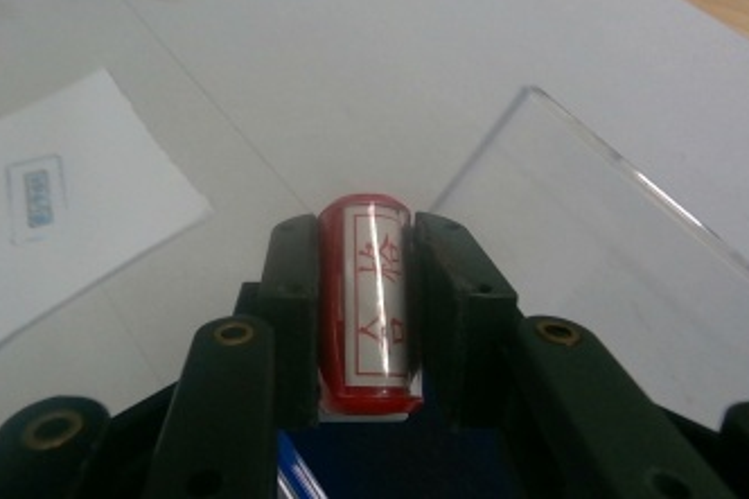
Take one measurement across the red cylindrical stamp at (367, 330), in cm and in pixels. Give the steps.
Actual size ≈ 4.1 cm
Edges: (359, 194), (372, 413)
Apparent size = √((372 − 359)² + (413 − 194)²) = 219 px
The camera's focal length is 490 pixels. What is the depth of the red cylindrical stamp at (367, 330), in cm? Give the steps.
Depth = focal length × actual size ÷ apparent size = 490 × 4.1 ÷ 219 = 9.2 cm
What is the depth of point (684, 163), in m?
0.254
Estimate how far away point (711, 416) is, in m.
0.192
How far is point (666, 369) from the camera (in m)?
0.200
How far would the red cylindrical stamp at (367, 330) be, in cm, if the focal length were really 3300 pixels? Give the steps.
Depth = focal length × actual size ÷ apparent size = 3300 × 4.1 ÷ 219 = 61.8 cm
